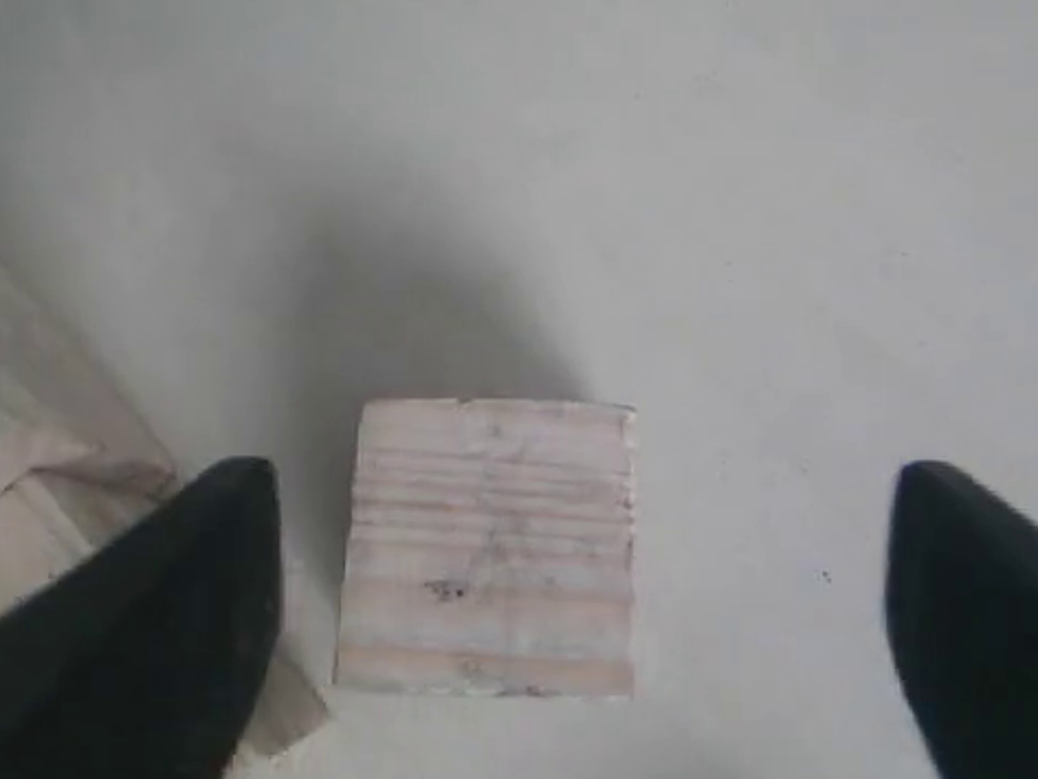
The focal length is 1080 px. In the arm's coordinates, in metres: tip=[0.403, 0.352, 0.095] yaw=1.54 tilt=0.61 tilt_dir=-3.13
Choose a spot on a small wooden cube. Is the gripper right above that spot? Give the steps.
Small wooden cube: pixel (489, 555)
Spot straight below the gripper: (580, 525)
Gap right in the picture ~ -0.016 m
Gap up in the picture ~ -0.005 m
Picture right, in the arm's axes = (cos(yaw), sin(yaw)) = (cos(1.54), sin(1.54)) = (0.031, 1.000)
Picture up, in the arm's axes = (-sin(yaw), cos(yaw)) = (-1.000, 0.031)
Move = gap right * picture right + gap up * picture up = -0.016 * (0.031, 1.000) + (-0.005) * (-1.000, 0.031) = (0.005, -0.016) m
Target = tip + move = (0.403, 0.352) + (0.005, -0.016) = (0.408, 0.336) m
Distance to move = sqrt(0.005**2 + (-0.016)**2) = 0.017 m
Lined up (within 0.02 m)? 0.017 < 0.02, so yes
